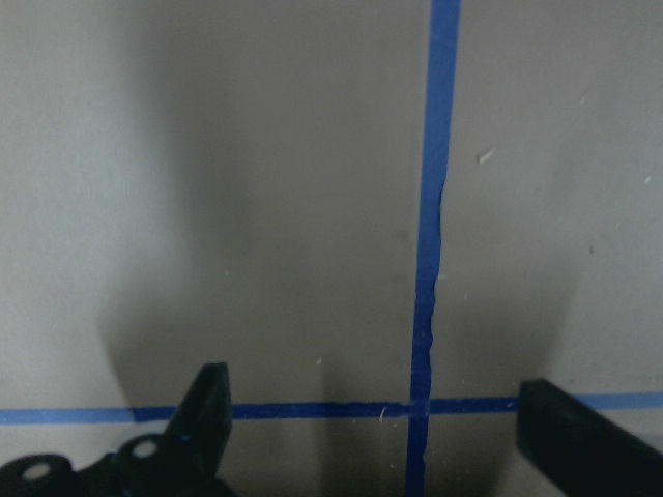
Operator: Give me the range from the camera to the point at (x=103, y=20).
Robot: 17.2 cm
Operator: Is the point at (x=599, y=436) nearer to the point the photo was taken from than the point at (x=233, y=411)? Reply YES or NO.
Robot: YES
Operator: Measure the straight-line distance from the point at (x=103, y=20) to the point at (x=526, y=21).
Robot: 15.1 cm
